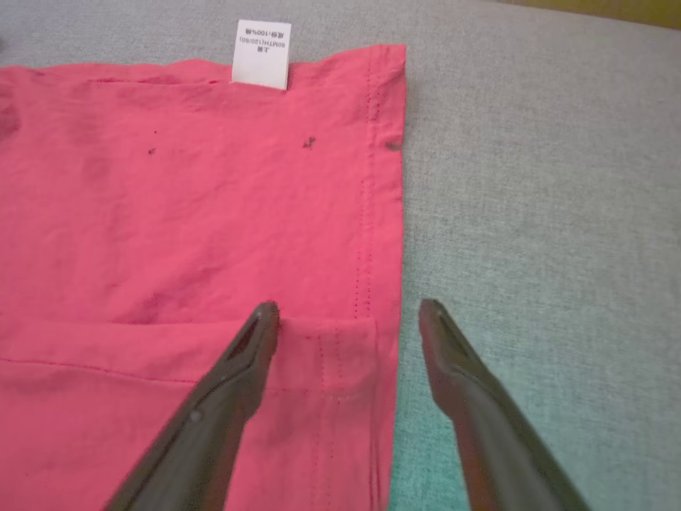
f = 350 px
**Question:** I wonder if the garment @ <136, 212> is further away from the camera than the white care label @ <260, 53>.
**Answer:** No

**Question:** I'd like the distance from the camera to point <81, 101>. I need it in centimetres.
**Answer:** 17.5 cm

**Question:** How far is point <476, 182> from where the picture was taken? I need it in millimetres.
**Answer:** 156 mm

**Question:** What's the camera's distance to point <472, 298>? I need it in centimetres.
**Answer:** 13.4 cm

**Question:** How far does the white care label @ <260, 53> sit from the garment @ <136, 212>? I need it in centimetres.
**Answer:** 9.5 cm

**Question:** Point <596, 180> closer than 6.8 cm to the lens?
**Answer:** No

